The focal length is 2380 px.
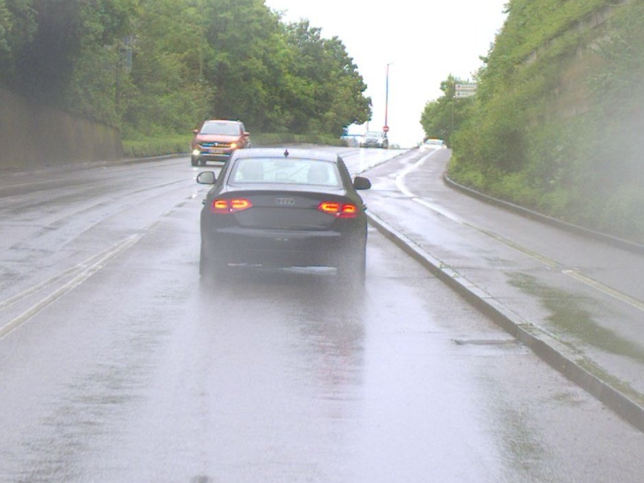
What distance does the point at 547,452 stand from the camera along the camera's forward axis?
39.4 feet

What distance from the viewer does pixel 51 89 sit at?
210 ft

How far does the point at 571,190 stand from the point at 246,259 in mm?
17587

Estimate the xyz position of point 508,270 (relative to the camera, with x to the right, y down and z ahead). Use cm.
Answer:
(201, 31, 2567)

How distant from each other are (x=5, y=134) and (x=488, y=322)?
37.6 meters

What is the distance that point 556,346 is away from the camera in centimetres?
1755

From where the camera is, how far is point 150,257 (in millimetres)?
27891

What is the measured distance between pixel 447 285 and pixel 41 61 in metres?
42.5

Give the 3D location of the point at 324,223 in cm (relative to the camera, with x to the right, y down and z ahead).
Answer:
(2, -18, 2371)

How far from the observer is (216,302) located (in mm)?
21686

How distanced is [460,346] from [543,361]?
914 millimetres

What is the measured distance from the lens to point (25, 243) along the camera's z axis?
29616 mm

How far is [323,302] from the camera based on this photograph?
77.1 feet

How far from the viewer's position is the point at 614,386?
14.8m

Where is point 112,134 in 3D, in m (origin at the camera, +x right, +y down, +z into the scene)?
(-6.46, -3.26, 73.00)

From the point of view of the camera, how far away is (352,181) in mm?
23798
